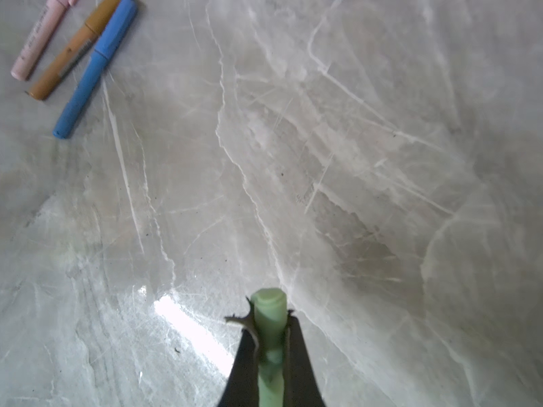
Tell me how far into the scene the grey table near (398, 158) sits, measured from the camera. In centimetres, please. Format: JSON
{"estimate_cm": 18.6}
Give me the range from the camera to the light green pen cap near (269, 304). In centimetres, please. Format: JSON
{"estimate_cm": 8.6}
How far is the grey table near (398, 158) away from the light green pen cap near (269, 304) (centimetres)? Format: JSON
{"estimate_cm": 15.8}
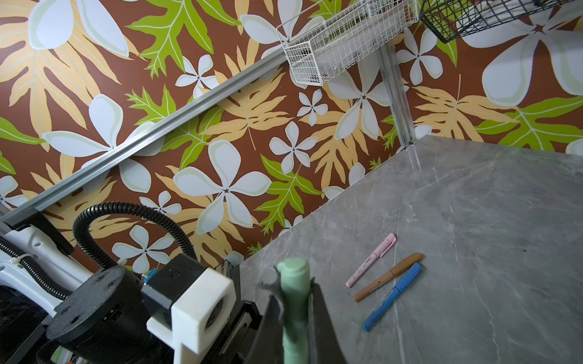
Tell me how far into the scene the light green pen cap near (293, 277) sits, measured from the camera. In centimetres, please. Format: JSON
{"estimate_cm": 8.1}
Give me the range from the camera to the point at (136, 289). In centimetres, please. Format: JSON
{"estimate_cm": 17.6}
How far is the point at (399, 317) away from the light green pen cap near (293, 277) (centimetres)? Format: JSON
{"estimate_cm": 32.6}
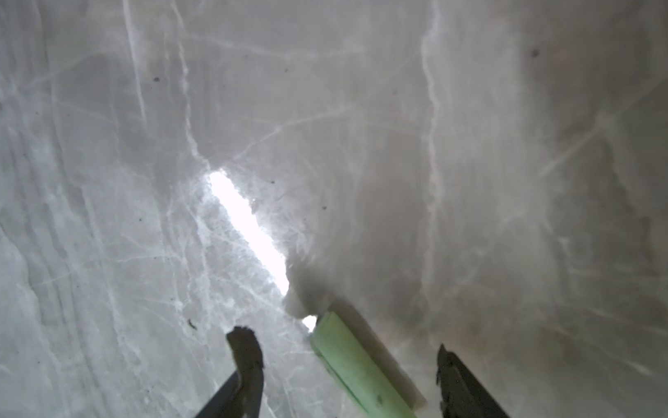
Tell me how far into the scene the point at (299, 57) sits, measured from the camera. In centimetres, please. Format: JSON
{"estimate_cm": 9.1}
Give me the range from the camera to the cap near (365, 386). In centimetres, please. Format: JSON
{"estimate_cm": 10.2}
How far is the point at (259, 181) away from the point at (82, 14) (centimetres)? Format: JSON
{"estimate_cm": 7.8}
